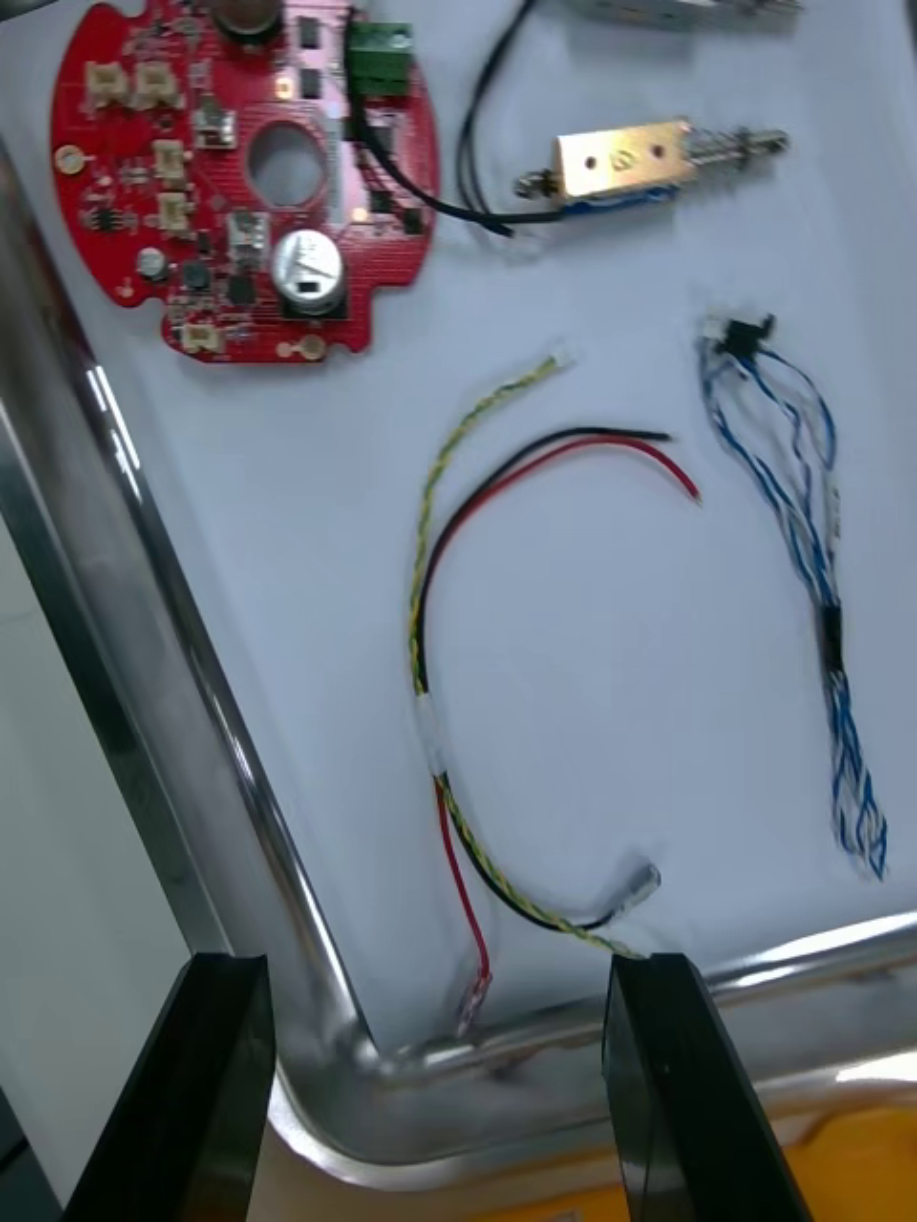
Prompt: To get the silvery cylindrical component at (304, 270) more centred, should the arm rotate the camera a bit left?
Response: yes

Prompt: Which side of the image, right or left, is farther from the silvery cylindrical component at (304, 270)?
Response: right

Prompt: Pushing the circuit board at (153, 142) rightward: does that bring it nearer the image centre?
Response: yes

